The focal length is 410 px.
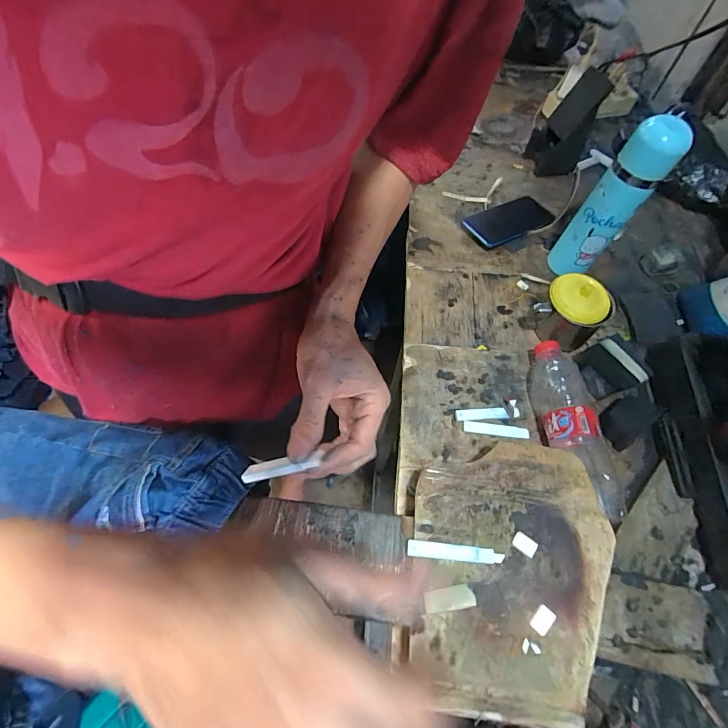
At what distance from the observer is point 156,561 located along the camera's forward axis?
17.1 cm

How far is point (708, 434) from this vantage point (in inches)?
17.89

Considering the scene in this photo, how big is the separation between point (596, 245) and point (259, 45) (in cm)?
54.5

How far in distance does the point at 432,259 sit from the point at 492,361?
0.638ft

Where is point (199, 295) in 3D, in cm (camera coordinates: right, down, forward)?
(-13.6, -5.6, 33.7)

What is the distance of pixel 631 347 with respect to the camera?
1.871 ft

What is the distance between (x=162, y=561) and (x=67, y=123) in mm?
212

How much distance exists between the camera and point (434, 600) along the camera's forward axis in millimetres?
385

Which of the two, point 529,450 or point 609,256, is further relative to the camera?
point 609,256

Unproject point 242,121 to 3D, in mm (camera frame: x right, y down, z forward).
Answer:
(-64, -128, 216)

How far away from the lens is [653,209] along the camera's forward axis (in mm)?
702

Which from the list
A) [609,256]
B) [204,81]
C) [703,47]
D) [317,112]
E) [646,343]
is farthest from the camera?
[703,47]

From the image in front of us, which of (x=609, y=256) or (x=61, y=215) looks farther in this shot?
(x=609, y=256)

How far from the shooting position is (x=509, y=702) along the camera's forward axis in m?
0.350

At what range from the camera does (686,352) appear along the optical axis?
0.501m

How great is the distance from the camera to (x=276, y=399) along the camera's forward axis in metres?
0.467

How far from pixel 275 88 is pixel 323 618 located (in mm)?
249

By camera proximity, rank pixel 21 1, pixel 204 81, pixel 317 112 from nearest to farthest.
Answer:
1. pixel 21 1
2. pixel 204 81
3. pixel 317 112

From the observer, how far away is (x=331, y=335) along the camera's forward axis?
0.326 meters

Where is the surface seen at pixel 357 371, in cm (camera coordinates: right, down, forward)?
(-0.5, 0.6, 32.5)

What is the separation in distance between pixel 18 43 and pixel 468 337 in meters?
0.526

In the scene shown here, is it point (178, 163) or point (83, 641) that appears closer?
point (83, 641)

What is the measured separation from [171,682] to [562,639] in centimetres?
35.5
